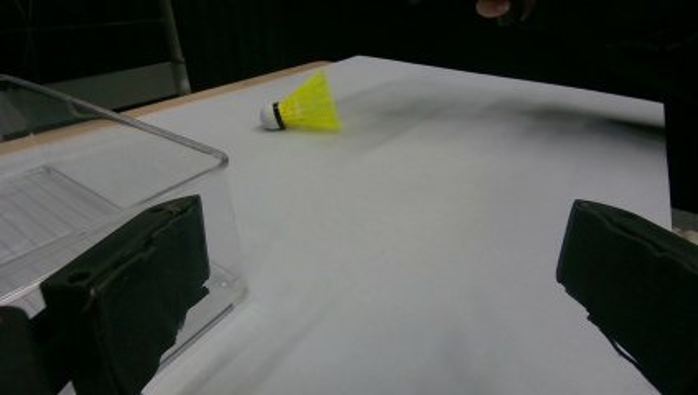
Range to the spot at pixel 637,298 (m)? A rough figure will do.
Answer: 0.07m
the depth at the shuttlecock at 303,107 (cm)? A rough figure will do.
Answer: 38cm
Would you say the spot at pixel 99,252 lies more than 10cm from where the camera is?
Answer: Nope
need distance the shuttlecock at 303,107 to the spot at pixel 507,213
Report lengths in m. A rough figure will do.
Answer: 0.23m
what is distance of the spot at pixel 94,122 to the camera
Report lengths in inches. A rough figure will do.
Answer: 8in
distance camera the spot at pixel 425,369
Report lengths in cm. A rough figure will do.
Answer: 16cm
